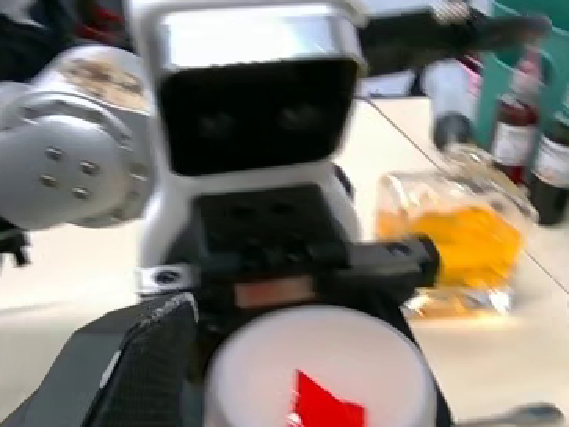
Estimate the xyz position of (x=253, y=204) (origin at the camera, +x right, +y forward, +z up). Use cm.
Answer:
(-0.8, 16.7, 0.2)

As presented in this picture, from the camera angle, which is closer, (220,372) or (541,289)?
(220,372)

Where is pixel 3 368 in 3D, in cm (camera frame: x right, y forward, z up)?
(-15.9, 35.3, -8.8)

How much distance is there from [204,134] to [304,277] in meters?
0.043

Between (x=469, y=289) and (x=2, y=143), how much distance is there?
295 mm

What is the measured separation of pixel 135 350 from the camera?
7.6 cm

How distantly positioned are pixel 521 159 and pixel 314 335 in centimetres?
45.1

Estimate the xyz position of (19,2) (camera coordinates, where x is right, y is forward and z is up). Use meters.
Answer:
(-0.489, 1.204, 0.389)

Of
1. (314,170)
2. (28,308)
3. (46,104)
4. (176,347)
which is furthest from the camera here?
(28,308)

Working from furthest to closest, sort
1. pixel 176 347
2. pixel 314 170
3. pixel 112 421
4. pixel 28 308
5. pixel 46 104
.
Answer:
pixel 28 308
pixel 46 104
pixel 314 170
pixel 176 347
pixel 112 421

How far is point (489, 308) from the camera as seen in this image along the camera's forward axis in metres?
0.419

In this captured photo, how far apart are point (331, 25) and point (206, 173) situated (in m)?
0.049

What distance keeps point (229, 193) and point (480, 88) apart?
0.499 meters

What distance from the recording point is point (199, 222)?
163 mm

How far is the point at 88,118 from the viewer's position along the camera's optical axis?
0.224m

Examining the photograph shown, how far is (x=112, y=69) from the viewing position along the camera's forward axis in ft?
0.772

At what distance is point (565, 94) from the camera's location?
0.496 m

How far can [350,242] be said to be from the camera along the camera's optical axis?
0.543ft

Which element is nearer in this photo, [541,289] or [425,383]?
[425,383]

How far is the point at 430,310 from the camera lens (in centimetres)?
40.8

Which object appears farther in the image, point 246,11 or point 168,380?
point 246,11

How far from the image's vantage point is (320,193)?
0.551ft

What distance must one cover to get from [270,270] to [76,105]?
0.376ft
